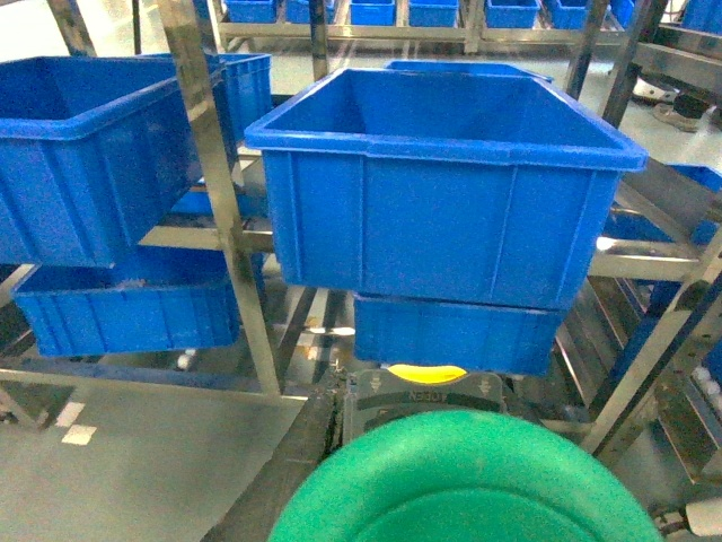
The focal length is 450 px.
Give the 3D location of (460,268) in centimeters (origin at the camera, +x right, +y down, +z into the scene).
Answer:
(9.4, -1.4, 46.9)

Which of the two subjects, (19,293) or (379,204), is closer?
(379,204)

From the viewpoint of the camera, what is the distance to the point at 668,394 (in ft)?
2.82

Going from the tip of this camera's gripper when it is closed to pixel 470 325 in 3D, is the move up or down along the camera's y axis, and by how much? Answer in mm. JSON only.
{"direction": "down", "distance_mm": 66}

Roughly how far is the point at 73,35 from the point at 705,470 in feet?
5.43

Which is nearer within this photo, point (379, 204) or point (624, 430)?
point (379, 204)

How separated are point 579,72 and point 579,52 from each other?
4.4cm

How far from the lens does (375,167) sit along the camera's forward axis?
41.6cm

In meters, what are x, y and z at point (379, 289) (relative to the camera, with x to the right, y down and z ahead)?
(0.010, 0.008, 0.499)

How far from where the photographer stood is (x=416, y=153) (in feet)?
1.29

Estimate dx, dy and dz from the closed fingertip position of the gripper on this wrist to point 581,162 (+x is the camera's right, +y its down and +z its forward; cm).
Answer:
(17.3, -12.6, 28.5)

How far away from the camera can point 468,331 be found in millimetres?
923

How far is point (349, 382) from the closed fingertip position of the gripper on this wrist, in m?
0.01

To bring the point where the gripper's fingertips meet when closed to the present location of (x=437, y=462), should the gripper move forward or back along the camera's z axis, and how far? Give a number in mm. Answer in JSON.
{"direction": "back", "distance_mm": 28}

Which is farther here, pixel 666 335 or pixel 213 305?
pixel 213 305

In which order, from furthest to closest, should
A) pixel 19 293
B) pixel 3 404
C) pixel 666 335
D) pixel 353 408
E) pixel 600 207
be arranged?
1. pixel 3 404
2. pixel 19 293
3. pixel 666 335
4. pixel 600 207
5. pixel 353 408

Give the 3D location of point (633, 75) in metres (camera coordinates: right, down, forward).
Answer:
(0.604, -0.477, 1.027)

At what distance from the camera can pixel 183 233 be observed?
0.65 m

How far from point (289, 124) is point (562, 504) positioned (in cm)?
49.6

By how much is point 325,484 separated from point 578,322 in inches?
45.48

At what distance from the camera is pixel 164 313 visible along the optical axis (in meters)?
0.95

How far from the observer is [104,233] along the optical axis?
1.682ft

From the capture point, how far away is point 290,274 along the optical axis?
50.3 cm

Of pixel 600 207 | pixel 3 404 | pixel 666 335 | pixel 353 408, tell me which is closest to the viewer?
pixel 353 408

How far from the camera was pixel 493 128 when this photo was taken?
79.1 centimetres

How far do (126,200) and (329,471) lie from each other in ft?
1.89

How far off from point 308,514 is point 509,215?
404 millimetres
